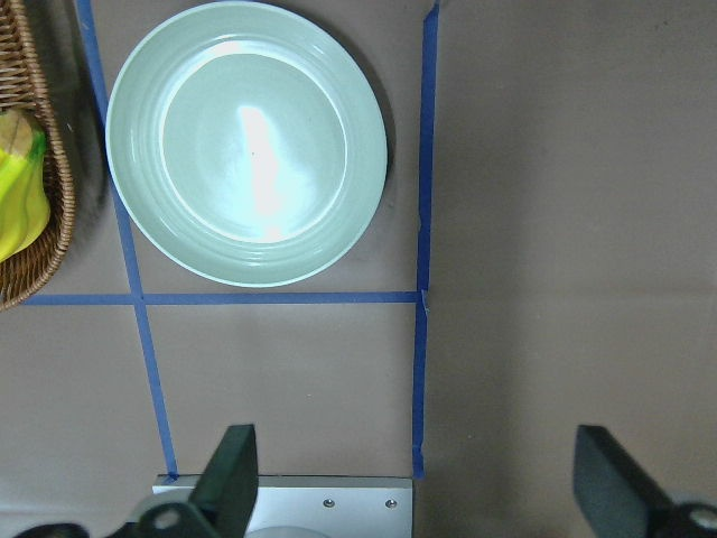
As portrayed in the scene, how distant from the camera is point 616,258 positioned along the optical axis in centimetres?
41.6

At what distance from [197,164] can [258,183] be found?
4.6 cm

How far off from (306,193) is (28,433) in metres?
0.363

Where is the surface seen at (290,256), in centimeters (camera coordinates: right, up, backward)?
(-6.0, 1.0, -40.5)

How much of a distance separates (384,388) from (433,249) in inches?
5.37

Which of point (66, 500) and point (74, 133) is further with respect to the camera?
point (66, 500)

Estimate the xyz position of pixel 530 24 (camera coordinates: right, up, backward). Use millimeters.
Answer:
(110, 165, -353)

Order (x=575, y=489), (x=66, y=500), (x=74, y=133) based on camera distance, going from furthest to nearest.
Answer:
(x=66, y=500), (x=74, y=133), (x=575, y=489)

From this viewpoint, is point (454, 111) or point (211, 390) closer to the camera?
point (454, 111)

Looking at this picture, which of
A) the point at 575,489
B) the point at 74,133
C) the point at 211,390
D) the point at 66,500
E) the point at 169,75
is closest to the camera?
the point at 575,489

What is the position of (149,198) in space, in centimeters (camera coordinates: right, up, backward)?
(-16.1, 5.1, -38.5)

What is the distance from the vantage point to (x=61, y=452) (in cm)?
50.3

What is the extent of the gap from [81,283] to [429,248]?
11.33 inches

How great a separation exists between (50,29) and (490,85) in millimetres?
307

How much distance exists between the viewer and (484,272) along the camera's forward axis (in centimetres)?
42.2

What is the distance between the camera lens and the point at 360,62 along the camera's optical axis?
1.195 feet

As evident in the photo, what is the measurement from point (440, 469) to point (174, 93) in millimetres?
396

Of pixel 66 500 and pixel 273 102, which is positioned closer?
pixel 273 102

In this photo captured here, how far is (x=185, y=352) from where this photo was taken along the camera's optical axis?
17.97 inches

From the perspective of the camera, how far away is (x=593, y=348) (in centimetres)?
44.5

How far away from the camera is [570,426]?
476mm

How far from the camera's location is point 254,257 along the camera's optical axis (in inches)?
16.02

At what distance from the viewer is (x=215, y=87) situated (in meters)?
0.367
